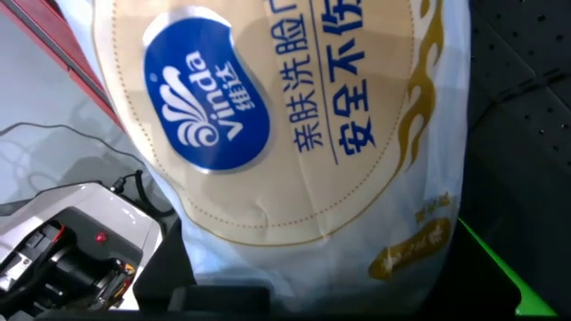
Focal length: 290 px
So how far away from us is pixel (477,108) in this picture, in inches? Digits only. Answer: 13.7
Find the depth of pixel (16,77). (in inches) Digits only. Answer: 42.5
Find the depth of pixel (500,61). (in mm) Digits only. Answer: 316
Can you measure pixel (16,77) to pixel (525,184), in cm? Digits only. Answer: 148.5
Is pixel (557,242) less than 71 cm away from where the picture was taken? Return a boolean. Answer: True
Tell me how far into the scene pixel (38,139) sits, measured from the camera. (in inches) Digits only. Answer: 42.0
